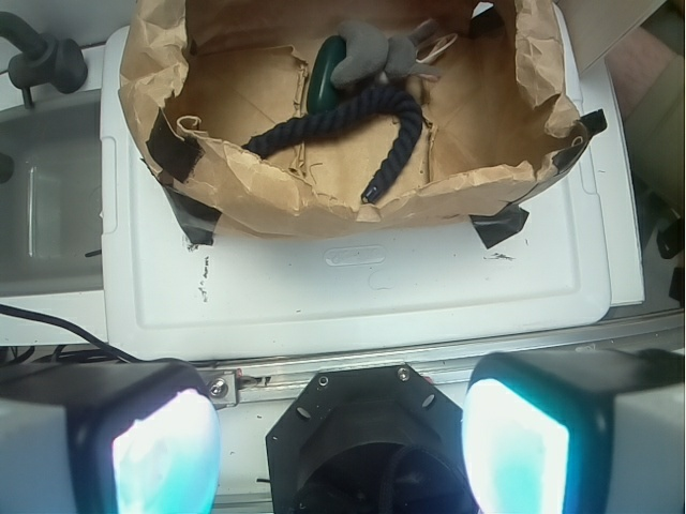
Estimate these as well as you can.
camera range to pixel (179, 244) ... 0.283 m
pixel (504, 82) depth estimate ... 0.269 m
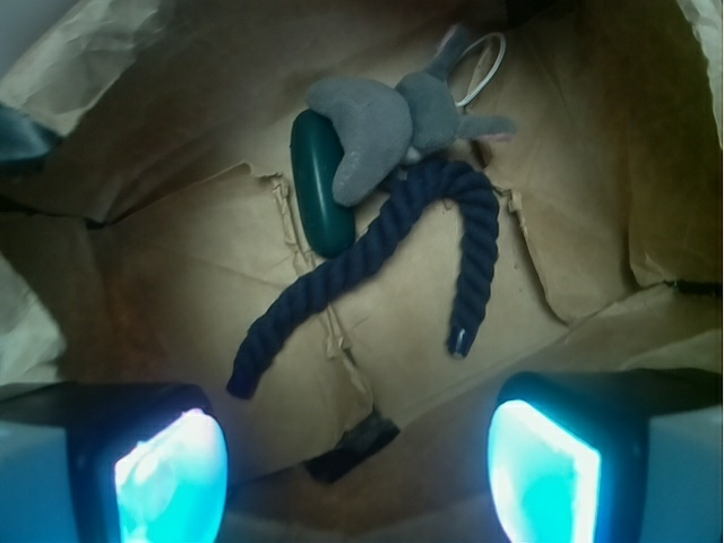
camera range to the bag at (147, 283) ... 0.189 m
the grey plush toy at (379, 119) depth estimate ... 0.149 m
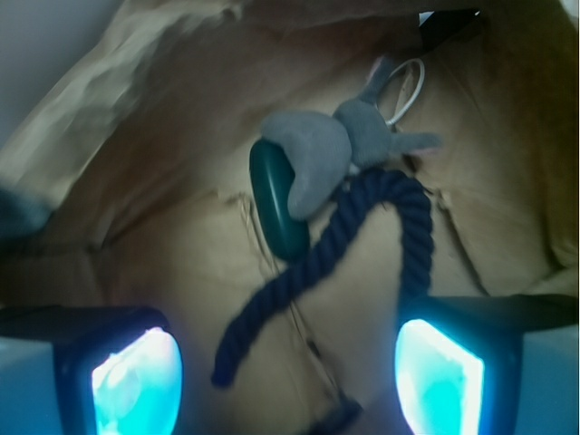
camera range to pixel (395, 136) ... 0.145 m
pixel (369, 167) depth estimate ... 0.153 m
